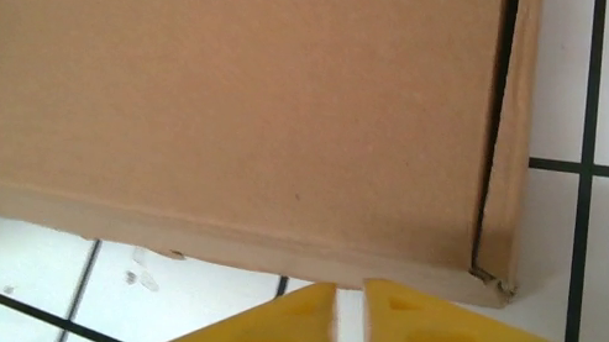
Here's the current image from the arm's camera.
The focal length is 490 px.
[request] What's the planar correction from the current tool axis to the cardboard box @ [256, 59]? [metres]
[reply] 0.030 metres left, 0.021 metres up
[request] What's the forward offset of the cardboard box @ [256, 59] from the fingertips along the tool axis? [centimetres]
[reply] 8.5 centimetres
